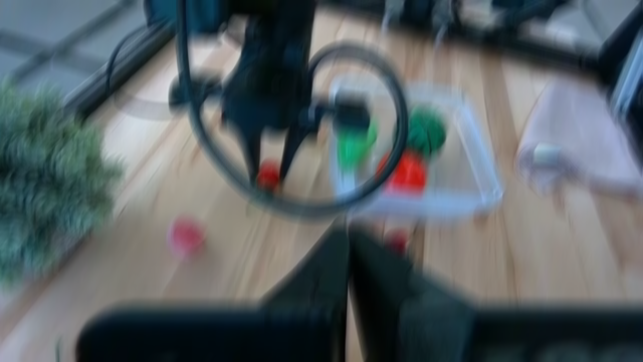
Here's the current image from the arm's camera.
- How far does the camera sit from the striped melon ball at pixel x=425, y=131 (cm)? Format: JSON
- {"answer_cm": 36.1}
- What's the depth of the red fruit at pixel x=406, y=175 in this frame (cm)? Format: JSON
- {"answer_cm": 33.5}
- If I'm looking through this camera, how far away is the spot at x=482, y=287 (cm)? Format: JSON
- {"answer_cm": 31.9}
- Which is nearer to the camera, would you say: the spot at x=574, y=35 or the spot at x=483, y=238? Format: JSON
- {"answer": "spot at x=483, y=238"}
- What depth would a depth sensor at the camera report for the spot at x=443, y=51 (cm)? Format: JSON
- {"answer_cm": 59.9}
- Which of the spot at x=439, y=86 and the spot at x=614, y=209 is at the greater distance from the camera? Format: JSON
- {"answer": "spot at x=439, y=86"}
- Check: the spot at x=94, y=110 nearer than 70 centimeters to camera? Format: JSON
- {"answer": true}
